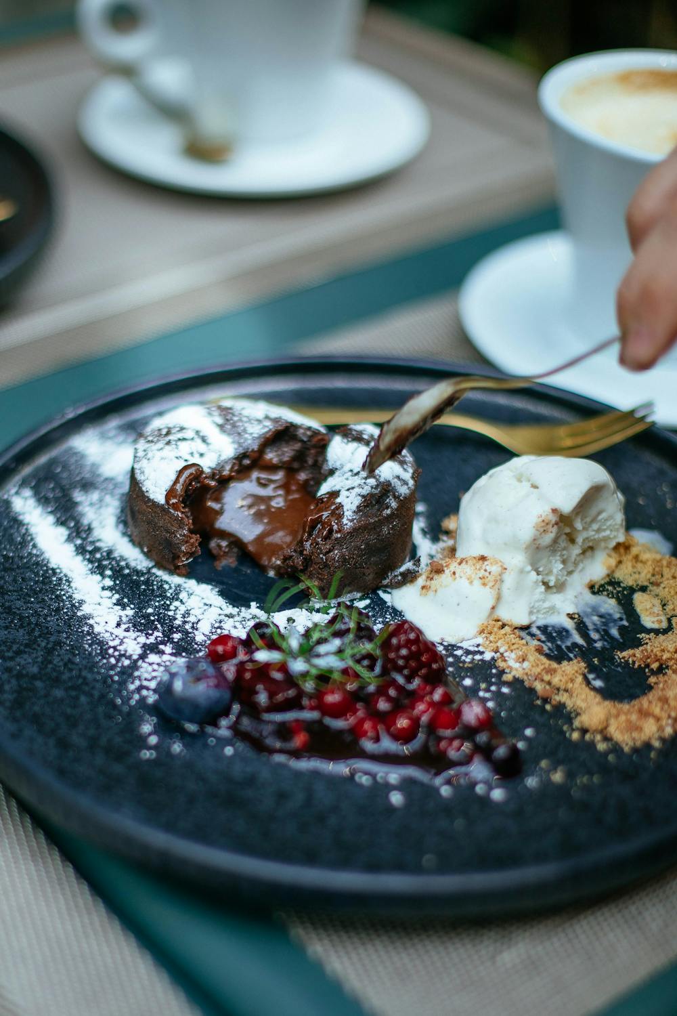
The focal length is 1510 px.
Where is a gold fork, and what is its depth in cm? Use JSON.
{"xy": [518, 433], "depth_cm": 44.0}
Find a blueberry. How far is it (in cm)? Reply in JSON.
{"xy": [194, 692], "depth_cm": 34.7}
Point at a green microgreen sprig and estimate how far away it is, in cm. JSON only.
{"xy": [320, 640], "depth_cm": 37.5}
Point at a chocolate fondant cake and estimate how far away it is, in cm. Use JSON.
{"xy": [270, 494], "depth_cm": 41.2}
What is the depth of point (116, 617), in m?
0.379
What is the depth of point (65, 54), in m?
0.646
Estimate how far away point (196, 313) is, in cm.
50.6
